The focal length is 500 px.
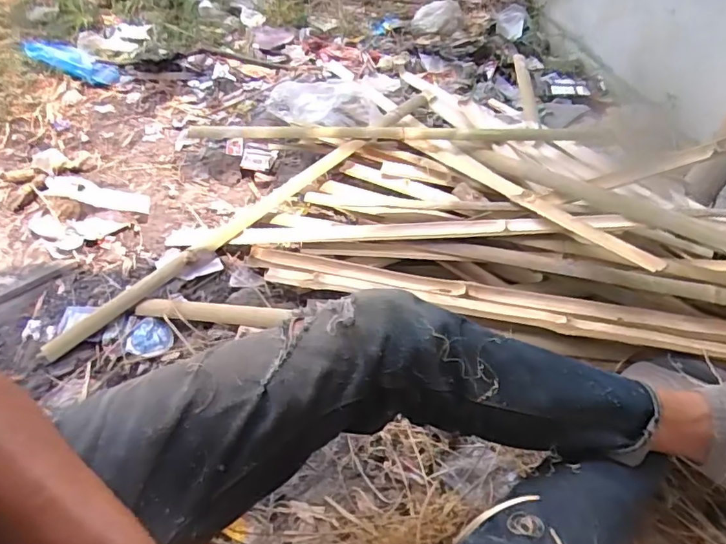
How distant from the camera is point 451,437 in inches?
29.80

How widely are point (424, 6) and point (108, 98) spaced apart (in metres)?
1.00

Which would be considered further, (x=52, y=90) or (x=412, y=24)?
(x=412, y=24)

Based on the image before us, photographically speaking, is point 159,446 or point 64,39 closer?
point 159,446

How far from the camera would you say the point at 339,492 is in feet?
2.43

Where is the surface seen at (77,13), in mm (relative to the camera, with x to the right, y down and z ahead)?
(-786, -715, 1358)

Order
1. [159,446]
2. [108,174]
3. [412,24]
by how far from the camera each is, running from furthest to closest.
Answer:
1. [412,24]
2. [108,174]
3. [159,446]

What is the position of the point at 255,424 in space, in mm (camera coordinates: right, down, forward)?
(-100, 141, 481)

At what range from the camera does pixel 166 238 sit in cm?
97.8

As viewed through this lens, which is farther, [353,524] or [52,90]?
[52,90]

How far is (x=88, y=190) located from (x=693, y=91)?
1522mm

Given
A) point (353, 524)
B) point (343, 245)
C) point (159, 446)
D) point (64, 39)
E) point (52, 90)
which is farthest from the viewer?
point (64, 39)

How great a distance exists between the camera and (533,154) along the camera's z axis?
1147 millimetres

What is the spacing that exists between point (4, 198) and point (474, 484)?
38.73 inches

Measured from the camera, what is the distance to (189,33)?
4.636 ft

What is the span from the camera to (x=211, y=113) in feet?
4.05

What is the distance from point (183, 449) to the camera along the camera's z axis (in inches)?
18.44

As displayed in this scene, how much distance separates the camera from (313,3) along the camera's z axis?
5.111 feet

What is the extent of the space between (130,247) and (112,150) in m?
0.30

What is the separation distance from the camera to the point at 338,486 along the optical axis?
2.447 feet

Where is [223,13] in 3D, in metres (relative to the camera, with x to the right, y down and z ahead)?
(-0.418, -0.775, 1.464)

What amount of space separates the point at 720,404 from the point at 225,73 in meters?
1.28

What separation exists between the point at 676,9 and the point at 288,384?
1419mm
